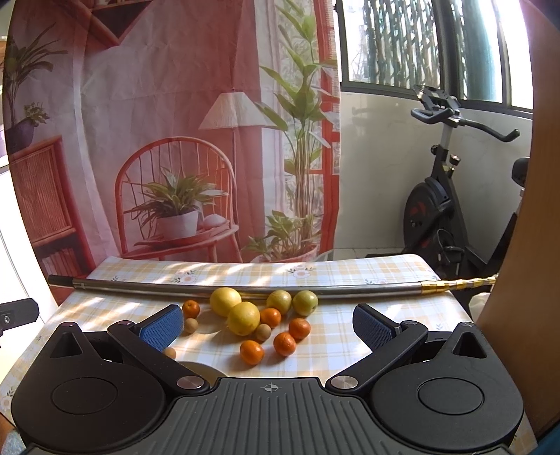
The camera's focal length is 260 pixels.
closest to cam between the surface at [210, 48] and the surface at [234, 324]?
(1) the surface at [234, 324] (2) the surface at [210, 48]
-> 1
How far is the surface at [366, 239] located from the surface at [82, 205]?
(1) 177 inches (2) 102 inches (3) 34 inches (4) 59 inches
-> 4
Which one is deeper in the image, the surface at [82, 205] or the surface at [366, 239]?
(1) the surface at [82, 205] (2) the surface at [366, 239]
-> 2
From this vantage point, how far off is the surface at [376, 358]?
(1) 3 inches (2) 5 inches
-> 1
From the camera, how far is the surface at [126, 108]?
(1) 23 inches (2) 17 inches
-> 1
